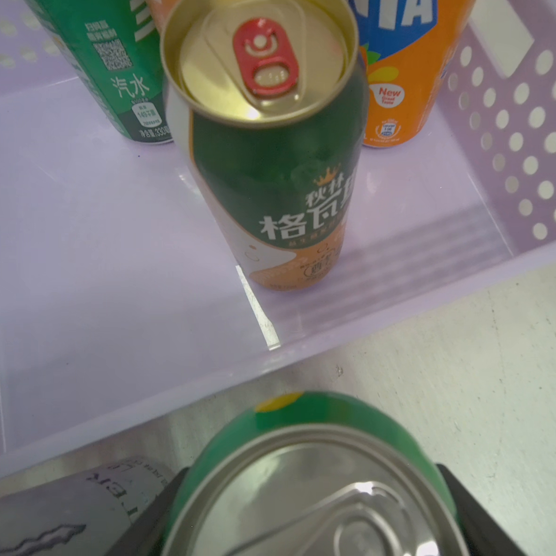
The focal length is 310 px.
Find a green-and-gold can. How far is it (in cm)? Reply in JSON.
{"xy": [274, 188], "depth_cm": 9.5}
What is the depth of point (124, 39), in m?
0.149
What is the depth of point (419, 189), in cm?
20.8
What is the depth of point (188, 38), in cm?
9.0
